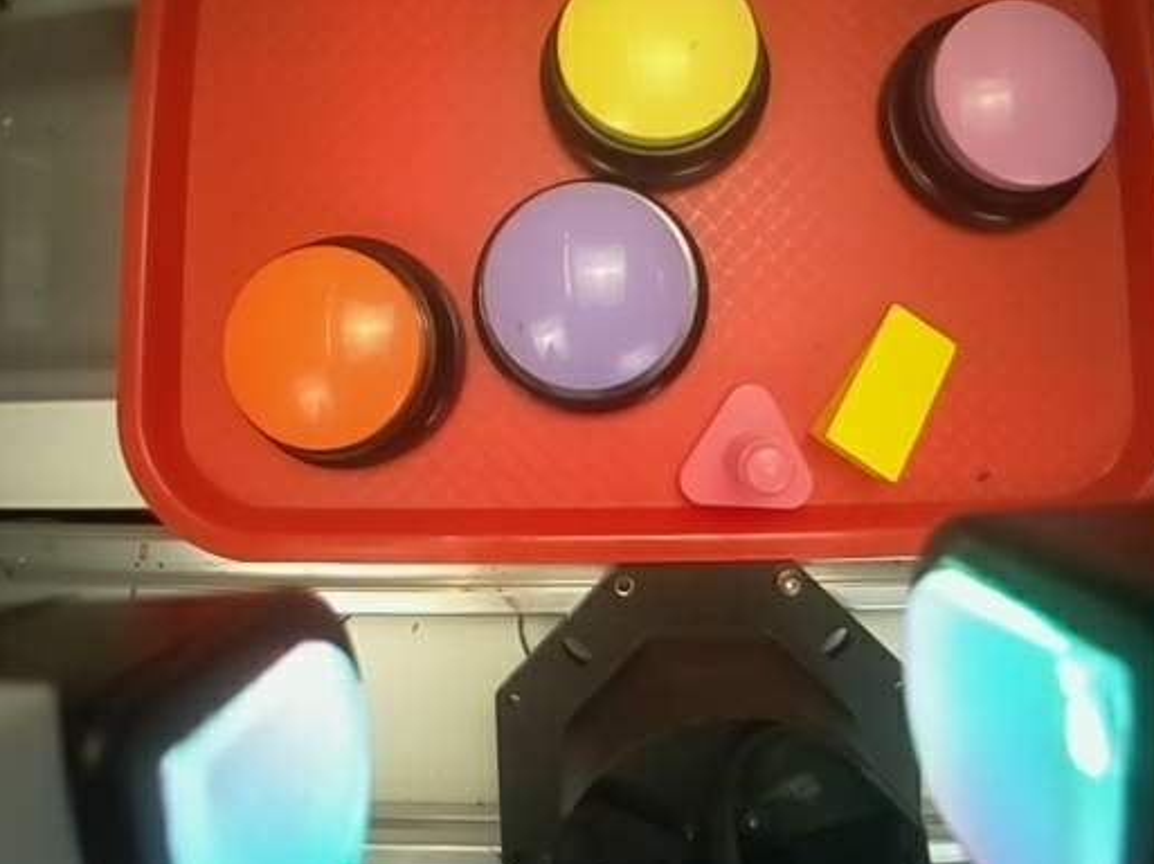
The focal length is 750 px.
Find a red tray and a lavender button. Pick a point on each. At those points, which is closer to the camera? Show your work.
Red tray: at (370, 19), depth ≈ 28.7 cm
Lavender button: at (594, 289), depth ≈ 24.7 cm
Comparison: 24.7 < 28.7
Closer to the camera: lavender button
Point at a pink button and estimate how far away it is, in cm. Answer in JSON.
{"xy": [1002, 111], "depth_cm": 25.5}
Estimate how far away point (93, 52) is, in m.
0.284
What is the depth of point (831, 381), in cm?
28.4
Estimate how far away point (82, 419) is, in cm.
27.6
